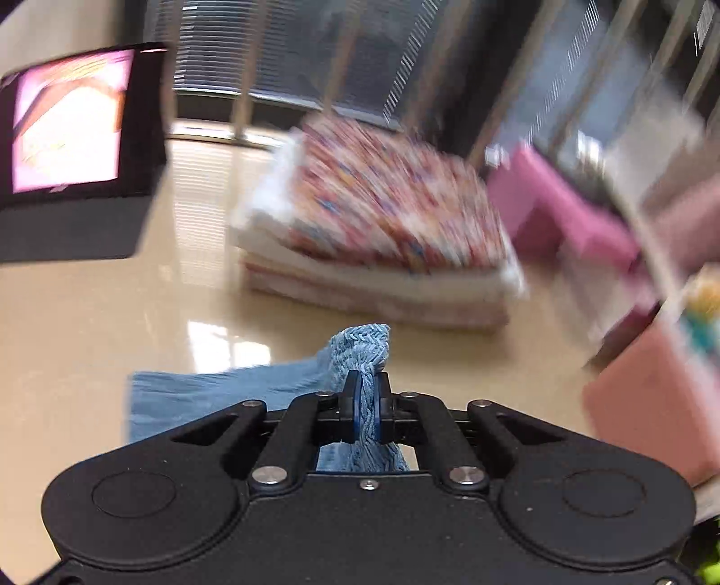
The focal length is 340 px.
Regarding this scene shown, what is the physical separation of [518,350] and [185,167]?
1.519 feet

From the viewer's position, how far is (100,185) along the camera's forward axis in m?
0.288

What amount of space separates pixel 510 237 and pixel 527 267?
50 mm

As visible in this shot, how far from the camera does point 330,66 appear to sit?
0.406 m

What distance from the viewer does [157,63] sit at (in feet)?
0.827

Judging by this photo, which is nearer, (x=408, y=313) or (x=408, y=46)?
(x=408, y=313)

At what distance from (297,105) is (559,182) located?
0.408 m

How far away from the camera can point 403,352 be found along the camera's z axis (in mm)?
286

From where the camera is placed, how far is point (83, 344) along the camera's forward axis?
188 millimetres

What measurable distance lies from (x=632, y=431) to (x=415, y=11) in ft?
2.046

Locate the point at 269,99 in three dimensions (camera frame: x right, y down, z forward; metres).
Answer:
(-0.157, -0.307, 0.446)

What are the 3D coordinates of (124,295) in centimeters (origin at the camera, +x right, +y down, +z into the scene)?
(-20.7, 0.1, 23.0)

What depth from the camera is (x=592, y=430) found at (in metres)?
0.289

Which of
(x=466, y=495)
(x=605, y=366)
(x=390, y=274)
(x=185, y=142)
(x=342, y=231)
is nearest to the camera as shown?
(x=466, y=495)

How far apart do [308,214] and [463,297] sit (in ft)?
0.493

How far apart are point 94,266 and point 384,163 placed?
29.1cm

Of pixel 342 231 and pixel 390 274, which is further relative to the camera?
pixel 390 274

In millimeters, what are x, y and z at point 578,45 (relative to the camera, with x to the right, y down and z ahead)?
(377, -449, 386)

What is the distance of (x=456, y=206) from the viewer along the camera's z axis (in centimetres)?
29.0

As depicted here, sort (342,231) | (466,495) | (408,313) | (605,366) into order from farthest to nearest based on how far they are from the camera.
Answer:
(605,366), (408,313), (342,231), (466,495)

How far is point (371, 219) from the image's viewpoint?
0.234m

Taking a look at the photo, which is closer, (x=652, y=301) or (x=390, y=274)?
(x=390, y=274)

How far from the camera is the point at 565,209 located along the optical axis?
1.204 ft
